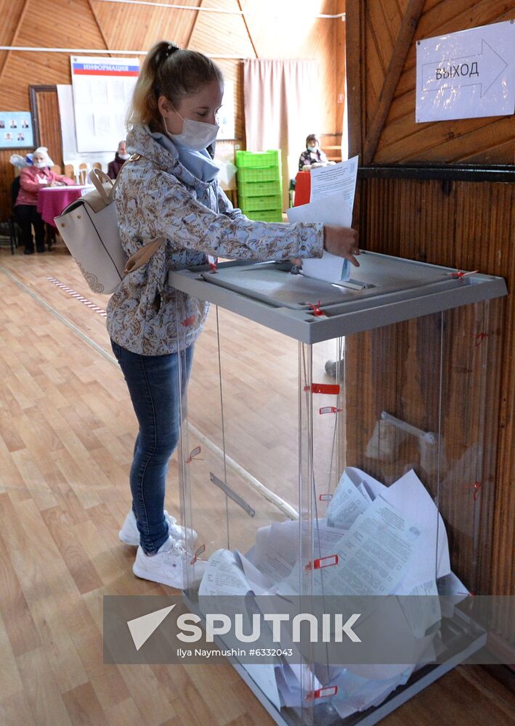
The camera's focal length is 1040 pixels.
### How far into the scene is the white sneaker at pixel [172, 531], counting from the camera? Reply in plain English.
From the look of it, the white sneaker at pixel [172, 531] is 3.25 metres from the camera.

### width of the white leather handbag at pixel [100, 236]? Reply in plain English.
The physical width of the white leather handbag at pixel [100, 236] comes out to 0.26 metres.

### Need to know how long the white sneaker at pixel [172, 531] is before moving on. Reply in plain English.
The physical length of the white sneaker at pixel [172, 531] comes to roughly 0.24 metres.

